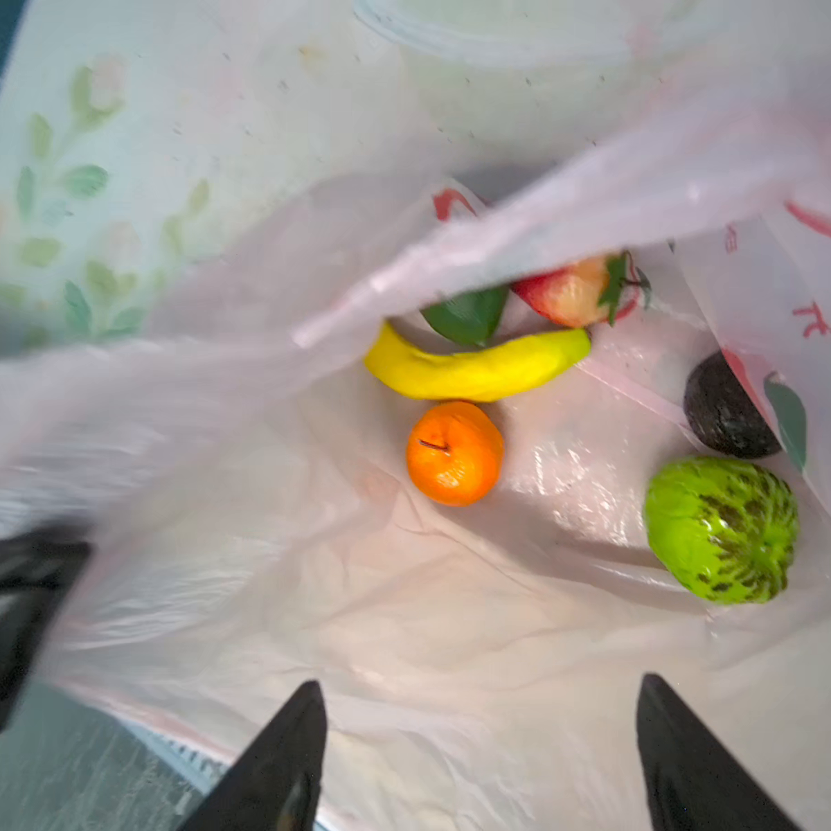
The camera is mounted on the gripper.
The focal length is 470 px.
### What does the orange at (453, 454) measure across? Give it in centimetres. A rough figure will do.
Edge to edge, the orange at (453, 454) spans 6 cm.

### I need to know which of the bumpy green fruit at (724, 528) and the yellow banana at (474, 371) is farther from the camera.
Of the bumpy green fruit at (724, 528) and the yellow banana at (474, 371), the more distant from the viewpoint is the yellow banana.

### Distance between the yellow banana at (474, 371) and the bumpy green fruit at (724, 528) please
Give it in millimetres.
The segment joining the yellow banana at (474, 371) and the bumpy green fruit at (724, 528) has a length of 157 mm.

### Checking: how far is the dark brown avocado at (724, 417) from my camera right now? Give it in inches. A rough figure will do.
The camera sees the dark brown avocado at (724, 417) at a depth of 10 in.

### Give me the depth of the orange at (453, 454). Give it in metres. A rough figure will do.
Looking through the camera, the orange at (453, 454) is about 0.28 m away.

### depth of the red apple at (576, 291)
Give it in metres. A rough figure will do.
The camera is separated from the red apple at (576, 291) by 0.27 m.

